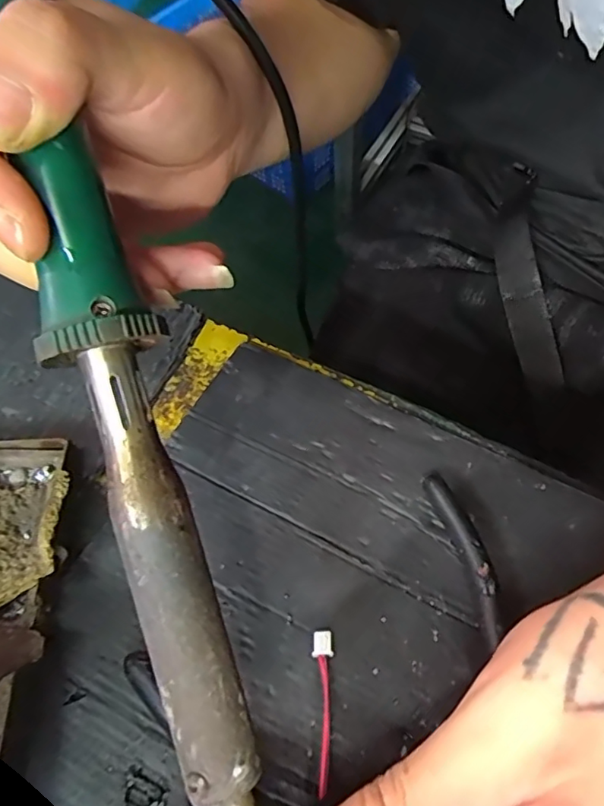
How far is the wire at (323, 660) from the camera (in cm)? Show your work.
Opposite edges: (320, 630), (326, 794)
Real span ≈ 5.5 cm
Apparent span = √((326 - 320)² + (794 - 630)²) = 164 px
Focal length ≈ 550 px
Depth = focal length · real span / apparent span = 550 · 5.5 / 164 = 18.4 cm
